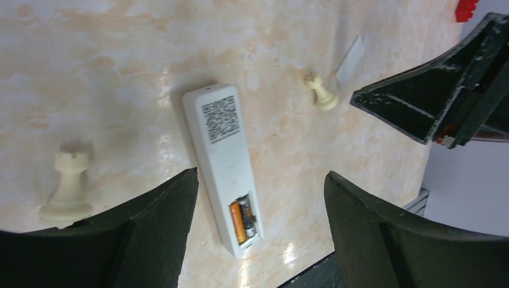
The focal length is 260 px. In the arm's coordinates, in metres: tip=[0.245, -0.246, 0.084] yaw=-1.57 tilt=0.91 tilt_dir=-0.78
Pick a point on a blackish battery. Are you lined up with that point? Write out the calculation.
Blackish battery: pixel (244, 203)
Going straight down, the gripper lands at: (212, 157)
Gap right in the image ≈ 0.030 m
Gap up in the image ≈ -0.048 m
Image right, in the arm's axes = (cos(yaw), sin(yaw)) = (cos(-1.57), sin(-1.57)) = (0.001, -1.000)
Image up, in the arm's axes = (-sin(yaw), cos(yaw)) = (1.000, 0.001)
Move = gap right × image right + gap up × image up = 0.030 × (0.001, -1.000) + (-0.048) × (1.000, 0.001) = (-0.048, -0.030) m
Target = tip + move = (0.245, -0.246) + (-0.048, -0.030) = (0.197, -0.276) m
Length of the move = √((-0.048)² + (-0.030)²) = 0.057 m
Lined up (within 0.02 m)? 0.057 ≥ 0.02, so no
